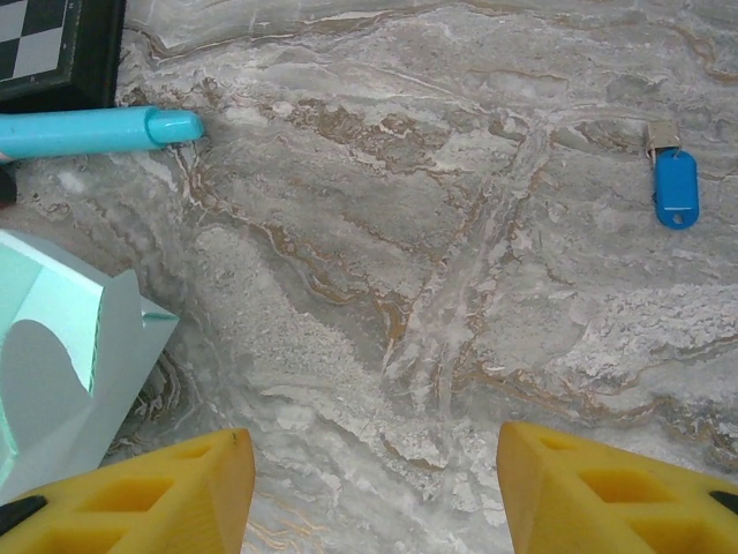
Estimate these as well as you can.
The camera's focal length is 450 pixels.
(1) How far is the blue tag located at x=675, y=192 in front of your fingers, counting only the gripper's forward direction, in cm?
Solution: ~18.7 cm
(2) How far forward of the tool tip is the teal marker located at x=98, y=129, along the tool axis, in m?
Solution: ~0.284 m
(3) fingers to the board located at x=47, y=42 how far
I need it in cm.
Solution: ~43.2 cm
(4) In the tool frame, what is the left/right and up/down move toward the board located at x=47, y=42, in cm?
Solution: 25.8 cm left and 9.0 cm up
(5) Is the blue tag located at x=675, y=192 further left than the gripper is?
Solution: Nope
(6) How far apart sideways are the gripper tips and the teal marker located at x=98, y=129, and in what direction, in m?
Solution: 0.205 m left
